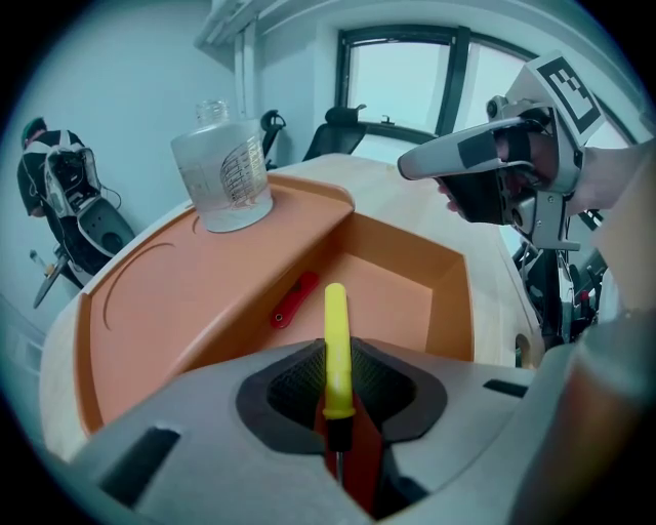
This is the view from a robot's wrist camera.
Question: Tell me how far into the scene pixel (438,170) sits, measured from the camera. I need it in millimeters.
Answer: 90 millimeters

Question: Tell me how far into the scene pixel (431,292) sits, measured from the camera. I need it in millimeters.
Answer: 150 millimeters

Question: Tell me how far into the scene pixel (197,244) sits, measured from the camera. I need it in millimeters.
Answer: 95 millimeters

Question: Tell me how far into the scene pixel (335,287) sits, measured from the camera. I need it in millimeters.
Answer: 130 millimeters

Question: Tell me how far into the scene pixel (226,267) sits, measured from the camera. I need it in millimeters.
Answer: 81 millimeters

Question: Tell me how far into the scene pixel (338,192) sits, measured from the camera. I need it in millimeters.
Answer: 134 millimeters

